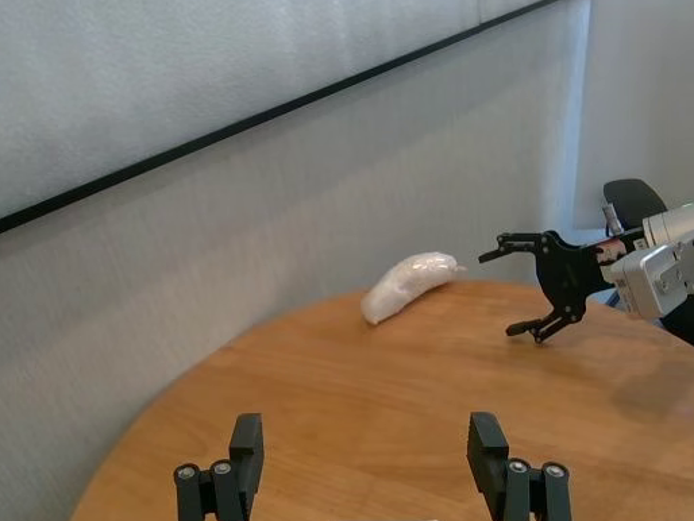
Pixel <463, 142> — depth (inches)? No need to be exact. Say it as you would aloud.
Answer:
thirty-seven inches
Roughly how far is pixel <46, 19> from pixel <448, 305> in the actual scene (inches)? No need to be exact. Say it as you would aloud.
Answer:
nineteen inches
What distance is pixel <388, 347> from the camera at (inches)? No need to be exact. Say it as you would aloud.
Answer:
twenty-three inches
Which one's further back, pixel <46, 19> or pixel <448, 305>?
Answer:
pixel <448, 305>
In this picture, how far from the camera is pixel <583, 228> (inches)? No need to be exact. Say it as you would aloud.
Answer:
fifty-two inches
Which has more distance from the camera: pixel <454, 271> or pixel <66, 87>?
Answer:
pixel <454, 271>
